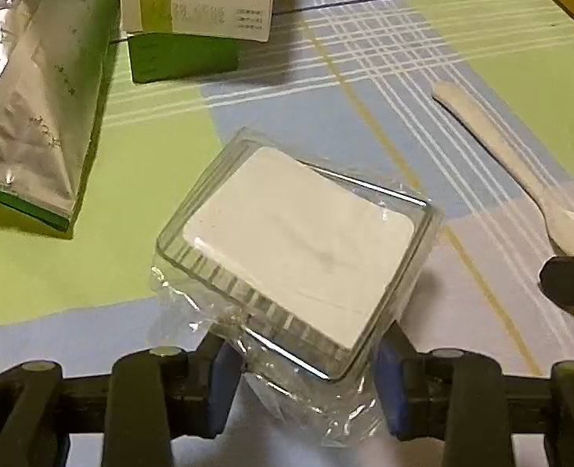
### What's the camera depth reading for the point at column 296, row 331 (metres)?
Maybe 0.135 m.

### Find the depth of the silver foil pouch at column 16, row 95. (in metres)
The silver foil pouch at column 16, row 95 sits about 0.212 m away.

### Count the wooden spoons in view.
One

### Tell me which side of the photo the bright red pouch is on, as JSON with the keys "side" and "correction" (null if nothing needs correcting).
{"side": "left", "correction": "The pouch is silver and green, not bright red."}

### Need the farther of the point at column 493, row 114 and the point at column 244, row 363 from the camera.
The point at column 493, row 114 is farther.

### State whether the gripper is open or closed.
Open

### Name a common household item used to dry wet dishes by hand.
A tea towel

